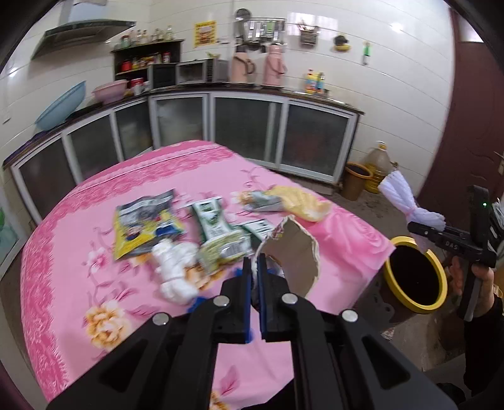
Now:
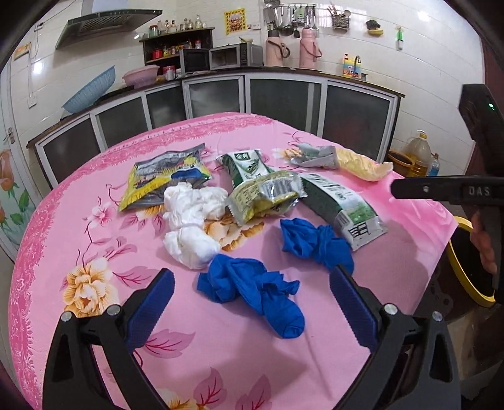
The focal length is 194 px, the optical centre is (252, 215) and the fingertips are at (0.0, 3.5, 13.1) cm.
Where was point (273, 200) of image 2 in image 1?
[229, 258]
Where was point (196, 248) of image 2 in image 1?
[183, 294]
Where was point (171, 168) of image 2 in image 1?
[151, 220]
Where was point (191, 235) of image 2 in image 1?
[179, 287]
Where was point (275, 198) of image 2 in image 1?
[230, 256]
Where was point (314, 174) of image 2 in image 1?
[263, 222]
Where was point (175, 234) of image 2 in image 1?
[168, 285]
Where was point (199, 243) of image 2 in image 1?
[185, 291]
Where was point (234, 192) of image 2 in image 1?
[202, 248]
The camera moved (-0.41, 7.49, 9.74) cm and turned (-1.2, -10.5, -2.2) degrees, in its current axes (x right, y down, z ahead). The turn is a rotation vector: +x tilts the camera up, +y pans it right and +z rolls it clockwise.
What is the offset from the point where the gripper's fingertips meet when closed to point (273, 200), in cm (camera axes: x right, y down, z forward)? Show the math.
In image 1: (229, 258)
Lens distortion: small
Corrected for the turn = (229, 258) rotated by (1.2, 10.5, 2.2) degrees = (263, 253)
Parallax in y = 253 - 200 = 53 px
Pixels from centre = 253 - 215 = 38 px
Depth = (focal length · move down - pixels from centre · move ahead) / parallax = (194 · 7.49 - 38 · 9.74) / 53 = (1453.06 - 370.12) / 53 = 1082.94 / 53 = 20.4 cm
Right of the camera = (x - centre x) · depth / focal length = (273 - 252) · 20.4 / 194 = 2.2 cm
Down from the camera = (y - centre y) · depth / focal length = (200 - 215) · 20.4 / 194 = -1.6 cm
From the fingertips = (right, down, depth) - fingertips = (2.2, -1.6, 20.4) - (0.0, 3.5, 13.1) = (2.2, -5.1, 7.3) cm
Between the fingers? no
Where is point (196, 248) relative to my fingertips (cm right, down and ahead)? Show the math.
In image 1: (183, 294)
Lens distortion: too large to triangulate
Depth ≈ 16.7 cm
Right of the camera ≈ -5.0 cm
Down from the camera ≈ 3.0 cm
From the fingertips = (right, down, depth) - fingertips = (-5.0, 3.0, 16.7) - (0.0, 3.5, 13.1) = (-5.0, -0.5, 3.6) cm
Between the fingers? no
